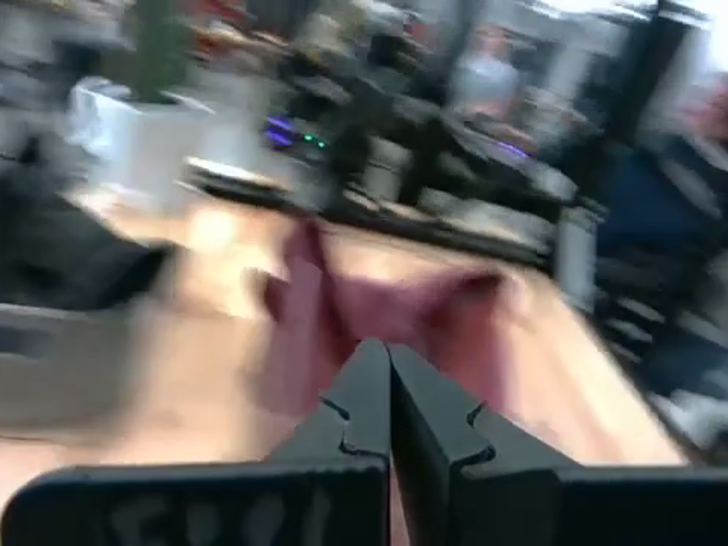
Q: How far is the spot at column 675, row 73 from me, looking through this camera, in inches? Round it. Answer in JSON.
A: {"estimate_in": 26}
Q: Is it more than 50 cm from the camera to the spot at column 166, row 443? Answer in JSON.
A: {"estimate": false}
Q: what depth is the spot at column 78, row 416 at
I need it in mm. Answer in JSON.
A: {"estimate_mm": 309}
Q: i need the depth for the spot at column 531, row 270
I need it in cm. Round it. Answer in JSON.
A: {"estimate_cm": 69}
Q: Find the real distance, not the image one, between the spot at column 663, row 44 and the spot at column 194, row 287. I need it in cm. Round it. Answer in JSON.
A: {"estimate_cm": 65}
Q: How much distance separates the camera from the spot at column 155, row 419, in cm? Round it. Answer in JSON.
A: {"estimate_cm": 32}
